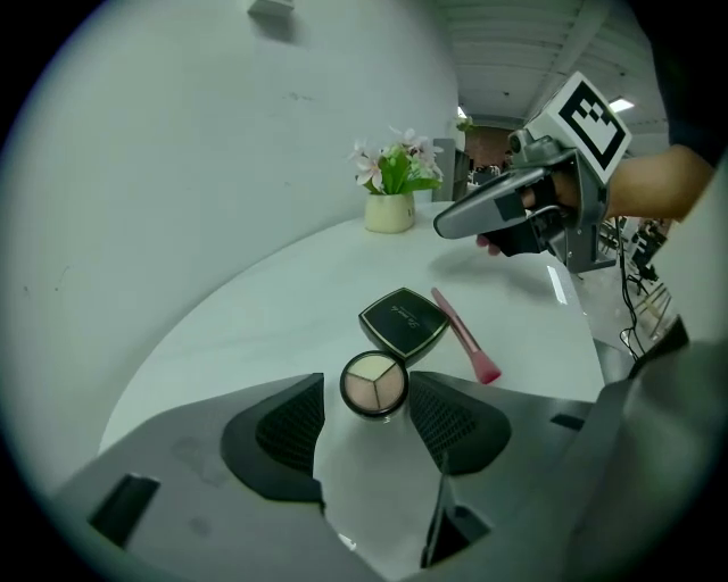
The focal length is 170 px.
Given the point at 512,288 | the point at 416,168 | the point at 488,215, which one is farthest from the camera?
the point at 416,168

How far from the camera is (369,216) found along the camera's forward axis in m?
0.34

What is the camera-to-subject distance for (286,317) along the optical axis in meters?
0.19

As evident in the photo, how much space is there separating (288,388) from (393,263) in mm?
219

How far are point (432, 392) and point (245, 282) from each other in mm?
308

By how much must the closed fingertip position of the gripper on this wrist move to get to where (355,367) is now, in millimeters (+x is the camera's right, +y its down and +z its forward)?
(-16, 3, 9)

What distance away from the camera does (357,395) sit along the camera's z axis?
105mm

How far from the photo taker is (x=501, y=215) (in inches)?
4.13

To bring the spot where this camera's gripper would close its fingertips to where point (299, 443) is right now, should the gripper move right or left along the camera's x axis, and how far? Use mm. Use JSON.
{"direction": "left", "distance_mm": 40}

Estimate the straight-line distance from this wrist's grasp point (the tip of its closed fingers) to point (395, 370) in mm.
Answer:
13

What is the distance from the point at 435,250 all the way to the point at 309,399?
273 millimetres

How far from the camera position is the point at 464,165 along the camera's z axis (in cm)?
111.7

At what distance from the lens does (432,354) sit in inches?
5.46

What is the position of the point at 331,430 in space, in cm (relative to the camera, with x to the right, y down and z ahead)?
(-2.5, 9.9, 10.1)

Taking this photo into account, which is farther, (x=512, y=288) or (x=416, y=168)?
(x=416, y=168)

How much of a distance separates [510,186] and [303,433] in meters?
0.20

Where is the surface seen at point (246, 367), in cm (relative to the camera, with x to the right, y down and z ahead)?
(-11.8, 7.5, 14.1)

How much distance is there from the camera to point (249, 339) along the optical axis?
0.17 m

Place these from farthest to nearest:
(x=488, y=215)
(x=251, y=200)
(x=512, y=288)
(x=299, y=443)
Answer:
(x=251, y=200) > (x=512, y=288) > (x=488, y=215) > (x=299, y=443)

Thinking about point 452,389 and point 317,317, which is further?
point 317,317

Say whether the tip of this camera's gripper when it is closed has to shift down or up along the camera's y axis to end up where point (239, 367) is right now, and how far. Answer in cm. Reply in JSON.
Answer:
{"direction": "down", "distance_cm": 2.3}

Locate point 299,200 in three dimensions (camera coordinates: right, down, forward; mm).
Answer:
(-146, -198, 335)

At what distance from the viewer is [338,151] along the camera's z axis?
362 millimetres

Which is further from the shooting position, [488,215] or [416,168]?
[416,168]

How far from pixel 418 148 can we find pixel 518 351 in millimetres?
325

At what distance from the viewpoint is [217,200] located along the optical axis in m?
0.21

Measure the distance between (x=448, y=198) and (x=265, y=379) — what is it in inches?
50.55
